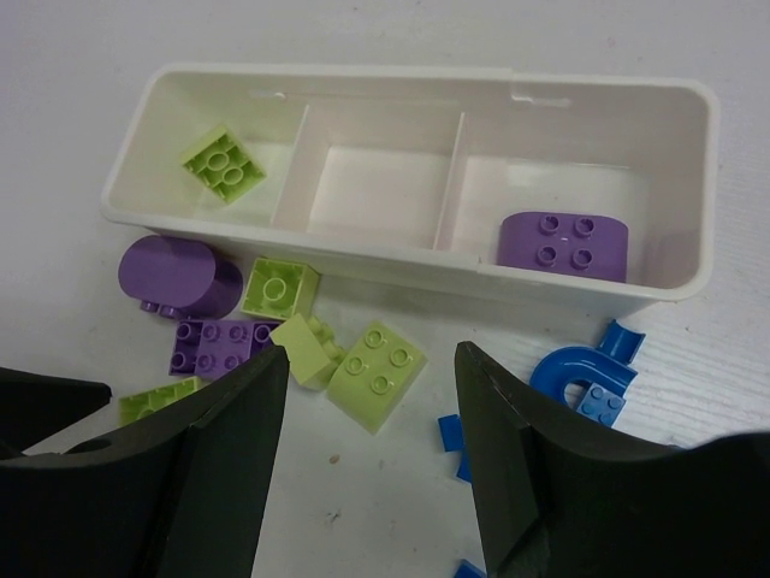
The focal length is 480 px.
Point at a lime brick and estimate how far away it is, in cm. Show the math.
Position in the image: (373, 378)
Edge pixels: (348, 355), (402, 396)
Span in the image = sqrt((402 - 348)^2 + (396 - 355)^2) = 68 px
Real span ≈ 3.3 cm
Depth = focal length * real span / span in the image = 480 * 3.3 / 68 = 23.3 cm
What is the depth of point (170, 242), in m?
0.269
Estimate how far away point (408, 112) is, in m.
0.254
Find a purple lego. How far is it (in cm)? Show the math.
Position in the image: (584, 246)
Edge pixels: (501, 233), (627, 251)
Span in the image = sqrt((627 - 501)^2 + (251 - 233)^2) = 127 px
Real span ≈ 6.1 cm
Depth = focal length * real span / span in the image = 480 * 6.1 / 127 = 23.1 cm
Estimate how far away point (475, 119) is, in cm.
24.6
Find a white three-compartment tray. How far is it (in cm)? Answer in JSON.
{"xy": [400, 167], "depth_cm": 28.3}
